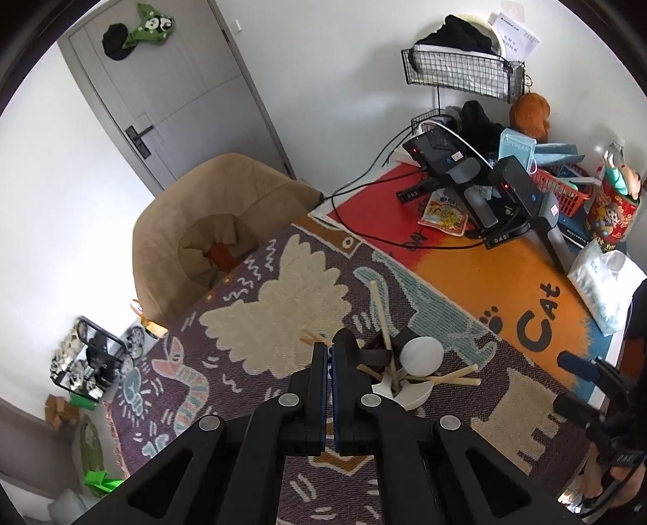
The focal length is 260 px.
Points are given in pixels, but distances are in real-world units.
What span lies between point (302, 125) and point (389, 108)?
661 millimetres

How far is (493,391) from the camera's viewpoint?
9.61 inches

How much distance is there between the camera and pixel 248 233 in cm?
62.2

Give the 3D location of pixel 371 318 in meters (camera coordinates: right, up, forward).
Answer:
(0.071, -0.082, 0.365)

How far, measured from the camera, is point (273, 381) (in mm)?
346

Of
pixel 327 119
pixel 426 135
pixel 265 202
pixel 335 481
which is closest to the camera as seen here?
pixel 335 481

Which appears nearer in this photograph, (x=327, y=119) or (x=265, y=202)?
(x=265, y=202)

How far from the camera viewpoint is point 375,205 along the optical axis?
52.3cm

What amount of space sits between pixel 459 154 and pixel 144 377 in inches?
30.86

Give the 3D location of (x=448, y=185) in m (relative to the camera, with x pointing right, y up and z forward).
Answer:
(0.206, 0.131, 0.375)

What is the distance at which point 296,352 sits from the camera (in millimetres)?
365

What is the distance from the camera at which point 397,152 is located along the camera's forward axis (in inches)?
23.62

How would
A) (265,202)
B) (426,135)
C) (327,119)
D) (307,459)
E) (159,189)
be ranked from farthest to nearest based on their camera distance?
(159,189) > (327,119) > (265,202) > (426,135) > (307,459)

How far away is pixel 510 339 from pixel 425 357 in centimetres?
21.7

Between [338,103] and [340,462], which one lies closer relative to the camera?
[340,462]

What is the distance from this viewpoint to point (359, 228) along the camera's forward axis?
49.5 centimetres

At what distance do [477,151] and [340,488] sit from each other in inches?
24.46

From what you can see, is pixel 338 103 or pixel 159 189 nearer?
pixel 338 103

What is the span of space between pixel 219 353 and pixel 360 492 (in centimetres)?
32.1

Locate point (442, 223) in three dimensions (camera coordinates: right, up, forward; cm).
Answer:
(21.9, 7.6, 43.3)

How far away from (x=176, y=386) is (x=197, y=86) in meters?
1.537

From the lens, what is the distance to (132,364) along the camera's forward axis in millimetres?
1308

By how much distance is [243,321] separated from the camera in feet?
1.405
